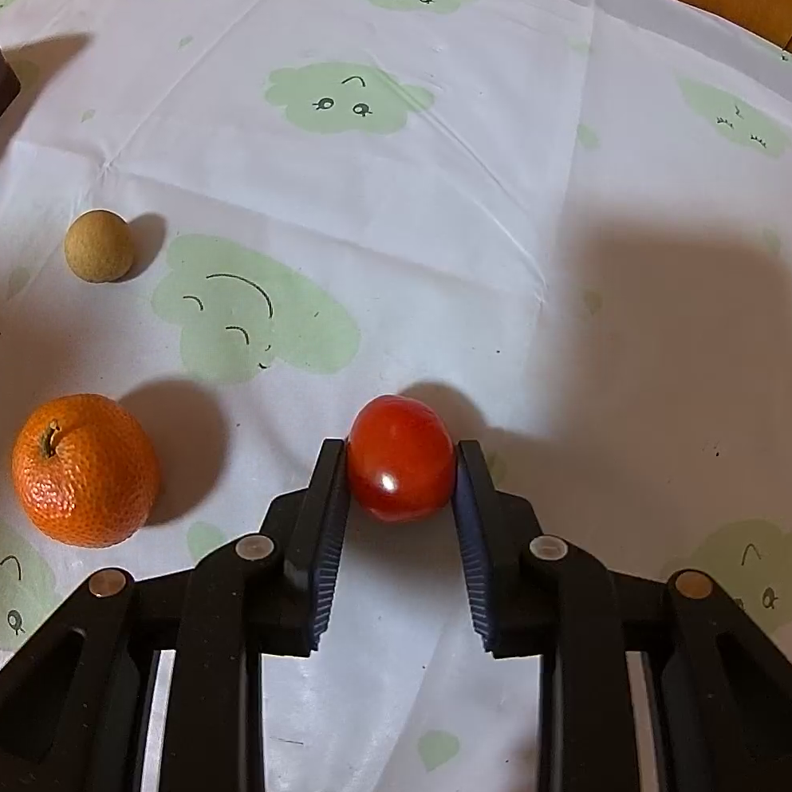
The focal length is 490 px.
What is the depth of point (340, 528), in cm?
10.3
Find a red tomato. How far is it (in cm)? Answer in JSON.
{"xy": [399, 442], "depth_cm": 10.9}
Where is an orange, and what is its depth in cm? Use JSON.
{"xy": [84, 463], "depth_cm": 9.1}
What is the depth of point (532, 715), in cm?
9.7
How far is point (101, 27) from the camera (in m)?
0.207
